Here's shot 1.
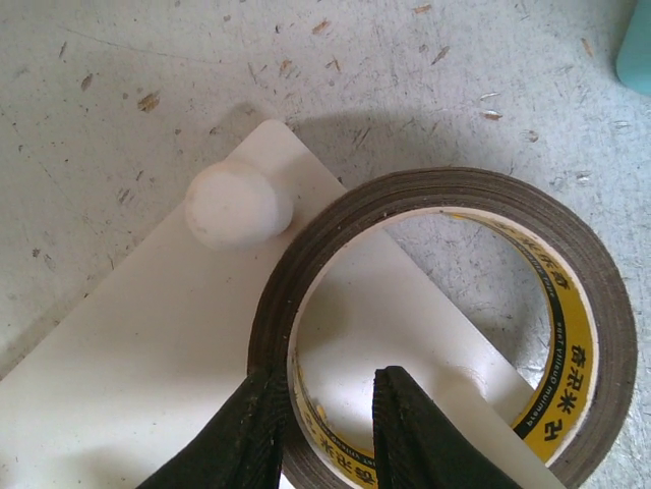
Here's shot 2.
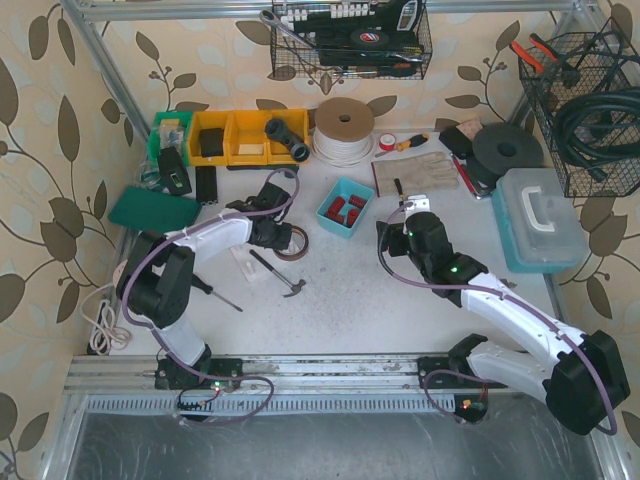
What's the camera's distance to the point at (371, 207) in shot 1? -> About 9.7 cm.
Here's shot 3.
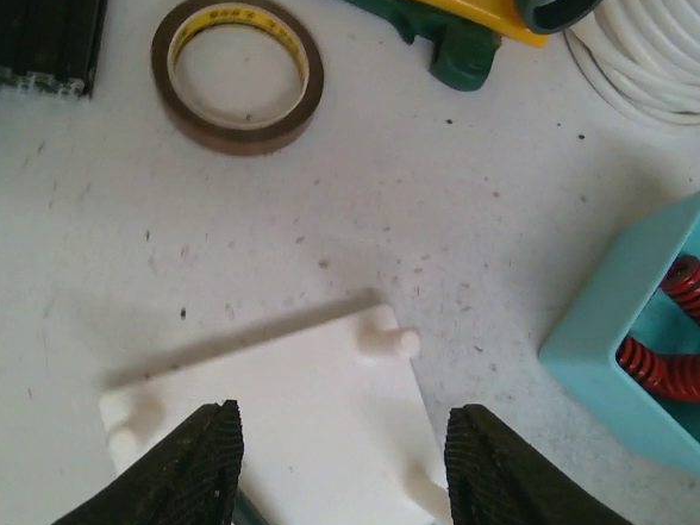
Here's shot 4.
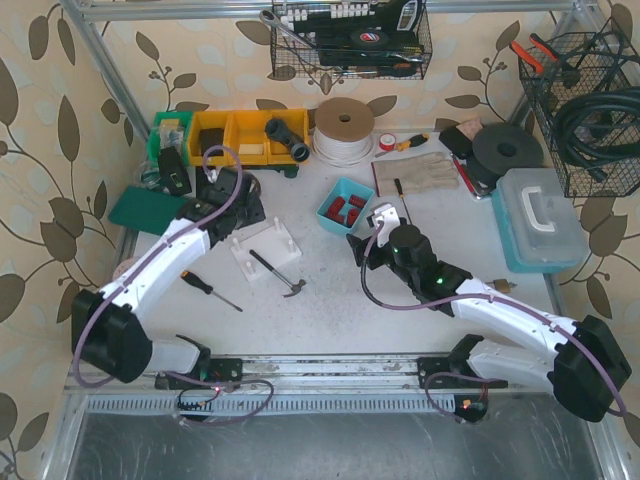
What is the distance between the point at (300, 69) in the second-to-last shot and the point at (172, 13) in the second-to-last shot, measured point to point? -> I get 7.9 cm.
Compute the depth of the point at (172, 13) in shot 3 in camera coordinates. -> It's 26.5 cm away.
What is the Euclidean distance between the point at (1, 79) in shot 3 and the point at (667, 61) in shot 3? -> 41.6 cm
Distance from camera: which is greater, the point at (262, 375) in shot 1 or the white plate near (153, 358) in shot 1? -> The white plate near (153, 358) in shot 1, it's more distant.
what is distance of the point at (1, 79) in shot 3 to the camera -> Approximately 24.2 cm.
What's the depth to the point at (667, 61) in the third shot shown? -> 32.4 cm.
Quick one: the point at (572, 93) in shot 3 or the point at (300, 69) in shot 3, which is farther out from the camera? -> The point at (572, 93) in shot 3 is further away.
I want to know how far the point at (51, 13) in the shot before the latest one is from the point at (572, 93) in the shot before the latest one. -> approx 34.5 cm
